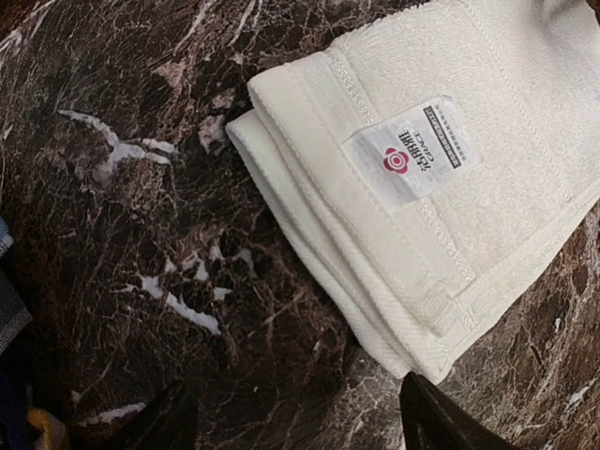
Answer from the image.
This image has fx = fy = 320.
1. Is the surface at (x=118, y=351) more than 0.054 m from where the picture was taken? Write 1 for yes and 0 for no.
1
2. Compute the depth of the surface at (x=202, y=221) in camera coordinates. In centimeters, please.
12.2
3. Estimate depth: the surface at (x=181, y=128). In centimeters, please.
12.2
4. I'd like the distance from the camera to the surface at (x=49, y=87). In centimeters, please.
12.1
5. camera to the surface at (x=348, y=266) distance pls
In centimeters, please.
10.7
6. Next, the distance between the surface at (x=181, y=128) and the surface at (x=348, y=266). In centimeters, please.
8.5
